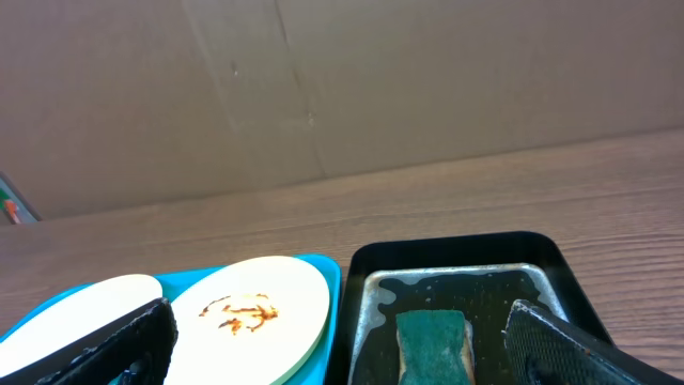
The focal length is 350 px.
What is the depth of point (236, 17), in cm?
53.4
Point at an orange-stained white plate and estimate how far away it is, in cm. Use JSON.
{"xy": [227, 354], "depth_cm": 32.3}
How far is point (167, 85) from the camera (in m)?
0.605
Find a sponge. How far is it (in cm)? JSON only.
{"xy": [433, 330], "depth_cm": 26.7}
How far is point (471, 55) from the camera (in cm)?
51.3
